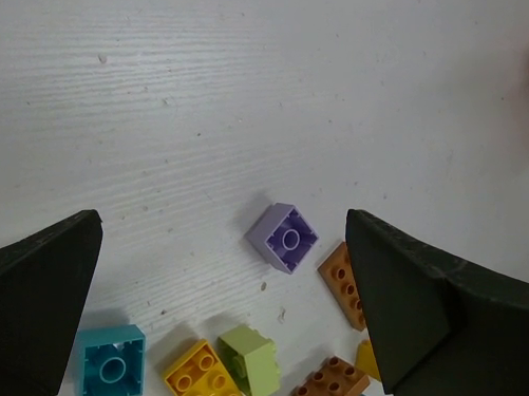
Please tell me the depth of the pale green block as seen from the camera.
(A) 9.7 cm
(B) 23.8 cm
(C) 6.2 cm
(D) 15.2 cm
B
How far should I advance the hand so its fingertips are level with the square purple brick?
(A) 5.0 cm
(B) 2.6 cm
A
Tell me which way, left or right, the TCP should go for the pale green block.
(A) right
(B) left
A
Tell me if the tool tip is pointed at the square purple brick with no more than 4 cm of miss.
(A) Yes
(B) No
B
